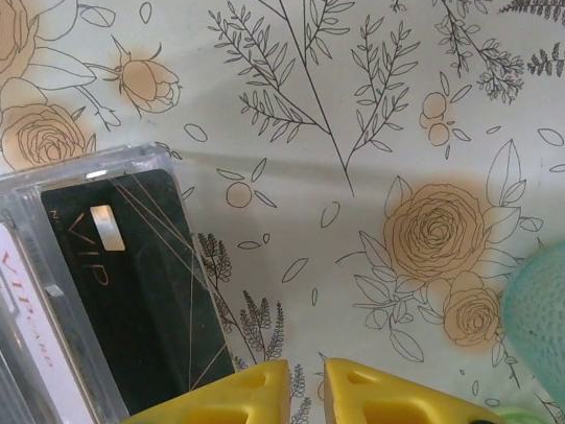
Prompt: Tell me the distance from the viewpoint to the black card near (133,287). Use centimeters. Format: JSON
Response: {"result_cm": 9.5}

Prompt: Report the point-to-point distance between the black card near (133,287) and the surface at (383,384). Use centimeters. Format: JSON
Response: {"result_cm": 5.9}

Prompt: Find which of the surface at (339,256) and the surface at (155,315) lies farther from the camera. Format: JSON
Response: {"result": "surface at (339,256)"}

